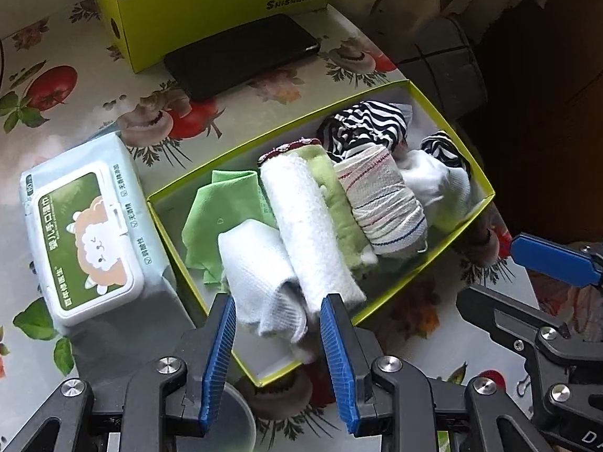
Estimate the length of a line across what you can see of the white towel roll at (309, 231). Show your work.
Real span ≈ 3.2 cm
Edge pixels: (283, 242), (333, 223)
Span in the image = sqrt((333 - 283)^2 + (242 - 223)^2) = 53 px
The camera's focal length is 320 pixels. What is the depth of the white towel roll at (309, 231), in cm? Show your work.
Distance from the camera = focal length * real span / span in the image = 320 * 3.2 / 53 = 19.3 cm
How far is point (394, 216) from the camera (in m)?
0.204
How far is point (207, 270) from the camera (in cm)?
23.5
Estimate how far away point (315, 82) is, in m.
0.319
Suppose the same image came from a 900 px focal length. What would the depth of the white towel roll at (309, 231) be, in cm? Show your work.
Distance from the camera = focal length * real span / span in the image = 900 * 3.2 / 53 = 54.3 cm
